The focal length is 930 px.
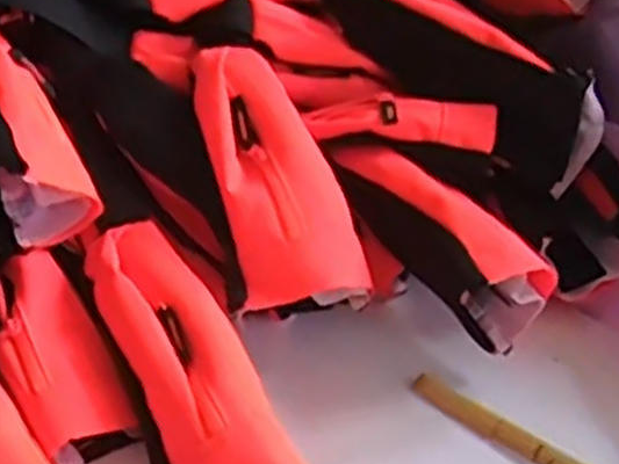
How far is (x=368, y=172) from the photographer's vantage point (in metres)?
0.677

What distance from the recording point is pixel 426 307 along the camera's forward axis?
0.684m

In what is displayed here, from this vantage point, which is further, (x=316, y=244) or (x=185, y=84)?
(x=185, y=84)

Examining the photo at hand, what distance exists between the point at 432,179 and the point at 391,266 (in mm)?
71

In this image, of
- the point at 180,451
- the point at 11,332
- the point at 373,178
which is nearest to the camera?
the point at 180,451

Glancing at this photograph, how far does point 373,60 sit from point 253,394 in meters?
0.335

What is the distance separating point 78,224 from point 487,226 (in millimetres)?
272

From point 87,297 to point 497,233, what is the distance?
27.9 centimetres

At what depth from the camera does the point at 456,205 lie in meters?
0.638

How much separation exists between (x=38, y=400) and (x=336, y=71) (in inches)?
13.97

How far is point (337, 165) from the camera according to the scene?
2.279ft

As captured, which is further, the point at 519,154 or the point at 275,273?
the point at 519,154

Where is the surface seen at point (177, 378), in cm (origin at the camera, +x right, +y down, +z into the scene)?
(-7.9, 8.7, 55.1)

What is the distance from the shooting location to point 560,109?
0.686 meters

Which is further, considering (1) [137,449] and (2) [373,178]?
(2) [373,178]

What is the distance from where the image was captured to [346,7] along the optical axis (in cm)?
79.8

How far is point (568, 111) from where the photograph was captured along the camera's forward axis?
0.682 metres

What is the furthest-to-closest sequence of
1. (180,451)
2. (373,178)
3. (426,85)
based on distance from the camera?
(426,85) → (373,178) → (180,451)

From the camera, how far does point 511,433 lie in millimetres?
602

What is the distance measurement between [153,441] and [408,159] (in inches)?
10.77

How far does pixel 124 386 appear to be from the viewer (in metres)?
0.586

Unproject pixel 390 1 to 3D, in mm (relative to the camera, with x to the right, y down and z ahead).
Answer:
(65, -185, 745)

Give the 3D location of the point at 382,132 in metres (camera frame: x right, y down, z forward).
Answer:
(0.054, -0.073, 0.686)
